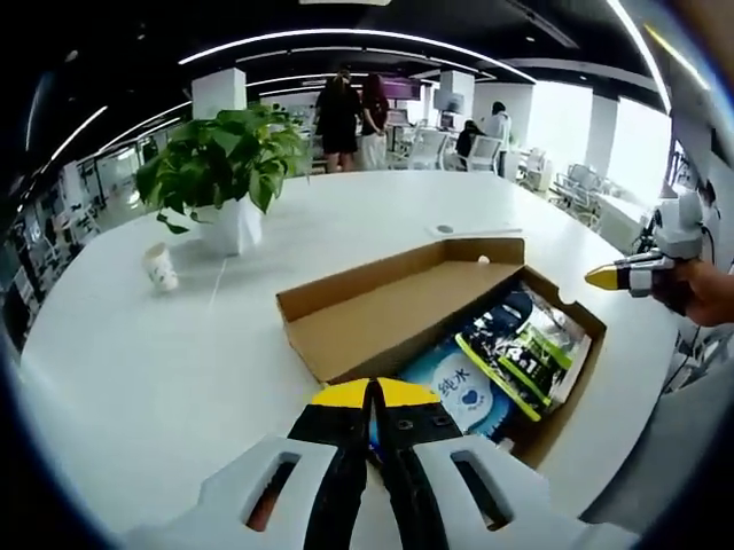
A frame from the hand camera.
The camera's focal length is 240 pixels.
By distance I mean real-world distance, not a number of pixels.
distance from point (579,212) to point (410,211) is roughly 401.7 centimetres
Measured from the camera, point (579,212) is 285.3 centimetres away.
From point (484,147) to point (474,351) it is 318.7 centimetres.
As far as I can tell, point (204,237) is 42.4 centimetres from the camera.
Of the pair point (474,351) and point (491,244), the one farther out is point (491,244).
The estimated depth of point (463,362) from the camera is 22.0 centimetres.
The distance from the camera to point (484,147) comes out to 258.5 centimetres.
